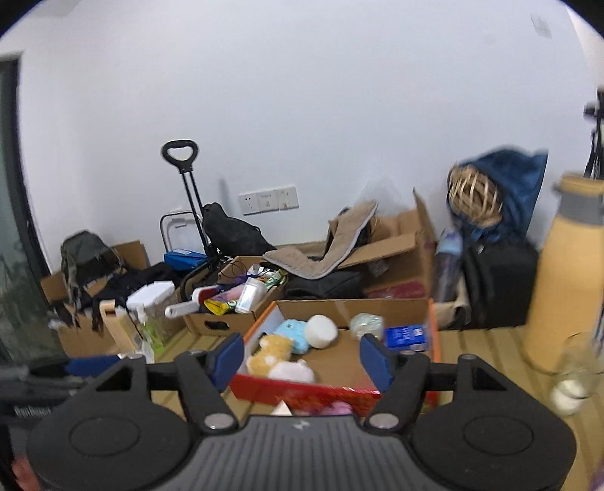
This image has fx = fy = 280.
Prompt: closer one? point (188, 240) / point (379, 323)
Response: Point (379, 323)

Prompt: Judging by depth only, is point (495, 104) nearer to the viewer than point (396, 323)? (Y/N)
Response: N

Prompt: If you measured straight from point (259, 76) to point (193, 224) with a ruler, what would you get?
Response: 73.8 centimetres

